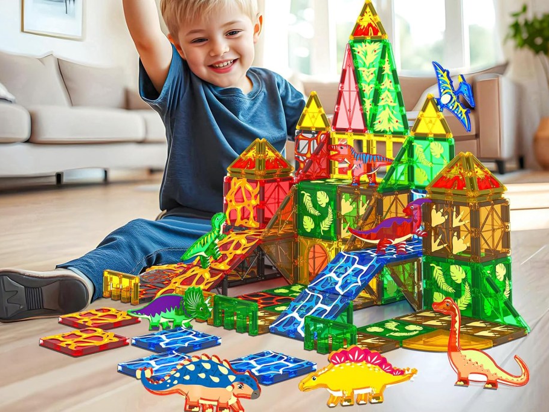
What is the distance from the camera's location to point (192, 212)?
141cm

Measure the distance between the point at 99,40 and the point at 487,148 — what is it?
2.57m

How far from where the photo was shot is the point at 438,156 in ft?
3.25

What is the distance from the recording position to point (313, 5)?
16.0 ft

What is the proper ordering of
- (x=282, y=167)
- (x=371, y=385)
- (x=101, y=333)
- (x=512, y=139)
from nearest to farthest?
(x=371, y=385)
(x=101, y=333)
(x=282, y=167)
(x=512, y=139)

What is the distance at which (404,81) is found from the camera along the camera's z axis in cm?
409

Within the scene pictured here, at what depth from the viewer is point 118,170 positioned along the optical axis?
4.54m

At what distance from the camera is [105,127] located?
3.42 meters

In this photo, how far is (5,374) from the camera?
2.49ft

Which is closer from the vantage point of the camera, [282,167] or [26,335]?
[26,335]

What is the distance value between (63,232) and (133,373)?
1217mm

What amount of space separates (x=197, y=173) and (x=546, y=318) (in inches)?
29.8

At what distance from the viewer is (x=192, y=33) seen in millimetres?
1315

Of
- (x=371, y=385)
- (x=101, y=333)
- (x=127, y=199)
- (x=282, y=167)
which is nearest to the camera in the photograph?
(x=371, y=385)

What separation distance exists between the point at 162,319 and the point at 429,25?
4.15 metres

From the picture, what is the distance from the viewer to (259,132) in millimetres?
1445

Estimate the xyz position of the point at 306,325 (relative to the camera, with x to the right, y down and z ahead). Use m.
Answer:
(0.04, 0.15, 0.82)

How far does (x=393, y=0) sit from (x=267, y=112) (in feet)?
11.5

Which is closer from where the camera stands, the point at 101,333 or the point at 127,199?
the point at 101,333

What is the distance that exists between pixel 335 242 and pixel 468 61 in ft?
12.6

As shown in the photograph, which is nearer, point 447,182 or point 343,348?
point 343,348

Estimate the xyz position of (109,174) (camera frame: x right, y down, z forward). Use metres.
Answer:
(-1.07, -0.21, 4.31)

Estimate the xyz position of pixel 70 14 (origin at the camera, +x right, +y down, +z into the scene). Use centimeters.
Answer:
(-128, -121, 417)
